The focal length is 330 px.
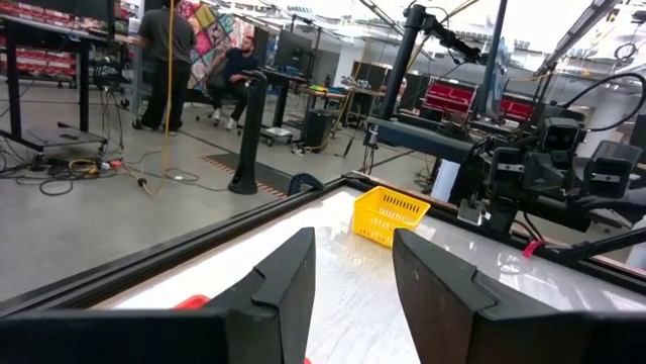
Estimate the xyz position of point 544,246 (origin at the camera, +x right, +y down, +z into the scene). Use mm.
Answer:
(450, 124, 666)

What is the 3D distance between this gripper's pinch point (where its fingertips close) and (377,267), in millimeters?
393

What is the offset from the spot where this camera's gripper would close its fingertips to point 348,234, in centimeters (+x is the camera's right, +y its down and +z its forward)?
(3.0, 6.5, 45.8)

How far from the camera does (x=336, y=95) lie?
4.918 m

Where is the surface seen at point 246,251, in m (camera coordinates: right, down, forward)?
(-0.109, 0.090, 0.450)

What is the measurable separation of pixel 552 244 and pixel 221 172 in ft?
10.112

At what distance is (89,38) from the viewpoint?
2.767 metres

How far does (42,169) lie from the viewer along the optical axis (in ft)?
8.195

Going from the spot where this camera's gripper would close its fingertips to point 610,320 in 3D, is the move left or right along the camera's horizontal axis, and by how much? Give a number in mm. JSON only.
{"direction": "right", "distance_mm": 21}

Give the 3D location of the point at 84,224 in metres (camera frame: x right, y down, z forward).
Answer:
(-1.451, 0.236, 1.945)

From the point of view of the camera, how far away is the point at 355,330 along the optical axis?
350 millimetres

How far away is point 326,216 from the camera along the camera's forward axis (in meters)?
0.618

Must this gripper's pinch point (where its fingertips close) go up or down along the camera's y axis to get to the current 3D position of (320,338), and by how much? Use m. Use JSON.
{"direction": "down", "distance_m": 0.135}

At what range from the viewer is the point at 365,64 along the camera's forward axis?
493.6 cm

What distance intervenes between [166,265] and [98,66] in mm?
4016

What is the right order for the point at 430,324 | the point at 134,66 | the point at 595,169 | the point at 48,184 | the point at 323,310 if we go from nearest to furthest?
the point at 430,324 < the point at 323,310 < the point at 595,169 < the point at 48,184 < the point at 134,66

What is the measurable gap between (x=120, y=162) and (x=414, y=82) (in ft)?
13.258

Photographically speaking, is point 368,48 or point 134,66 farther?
point 368,48

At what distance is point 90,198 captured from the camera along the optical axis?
2247 millimetres

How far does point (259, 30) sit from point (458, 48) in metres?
4.037

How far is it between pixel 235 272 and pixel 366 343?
174mm

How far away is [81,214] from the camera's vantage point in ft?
6.666

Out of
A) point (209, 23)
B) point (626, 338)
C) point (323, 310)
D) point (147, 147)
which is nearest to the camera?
point (626, 338)

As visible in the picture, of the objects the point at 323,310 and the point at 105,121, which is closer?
the point at 323,310

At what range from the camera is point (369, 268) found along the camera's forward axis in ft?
1.561

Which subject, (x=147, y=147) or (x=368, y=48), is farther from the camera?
(x=368, y=48)

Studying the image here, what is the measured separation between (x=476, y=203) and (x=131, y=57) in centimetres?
451.2
